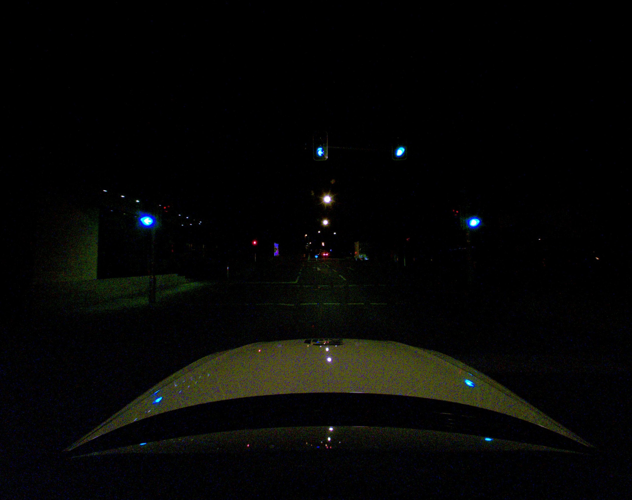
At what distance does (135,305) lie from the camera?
22.3 feet

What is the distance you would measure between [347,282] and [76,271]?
32.6 feet

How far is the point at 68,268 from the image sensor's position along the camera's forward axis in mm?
6268

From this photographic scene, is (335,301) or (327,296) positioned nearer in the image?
(335,301)

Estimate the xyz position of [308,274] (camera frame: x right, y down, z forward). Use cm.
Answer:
(-87, 180, 1652)

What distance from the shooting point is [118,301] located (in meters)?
7.30

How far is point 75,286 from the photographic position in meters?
6.44

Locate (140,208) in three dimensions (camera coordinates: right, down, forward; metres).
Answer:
(-6.52, -1.42, 8.57)

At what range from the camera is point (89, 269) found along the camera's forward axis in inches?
269

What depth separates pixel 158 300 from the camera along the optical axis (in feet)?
24.8

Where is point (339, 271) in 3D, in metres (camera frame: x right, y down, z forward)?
(1.55, 1.81, 19.31)

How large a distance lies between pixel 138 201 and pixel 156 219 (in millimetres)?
780

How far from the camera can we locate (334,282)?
1210cm

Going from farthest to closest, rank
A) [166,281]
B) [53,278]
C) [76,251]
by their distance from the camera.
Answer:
[166,281], [76,251], [53,278]

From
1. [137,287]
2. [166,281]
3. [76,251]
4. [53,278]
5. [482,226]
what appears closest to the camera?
[53,278]

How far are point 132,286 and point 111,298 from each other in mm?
916

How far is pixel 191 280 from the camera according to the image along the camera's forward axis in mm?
11833

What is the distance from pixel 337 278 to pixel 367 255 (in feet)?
58.8

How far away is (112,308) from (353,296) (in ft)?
23.1

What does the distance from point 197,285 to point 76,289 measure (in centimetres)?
453

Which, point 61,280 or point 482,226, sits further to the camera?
point 482,226

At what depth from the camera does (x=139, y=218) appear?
7.80m
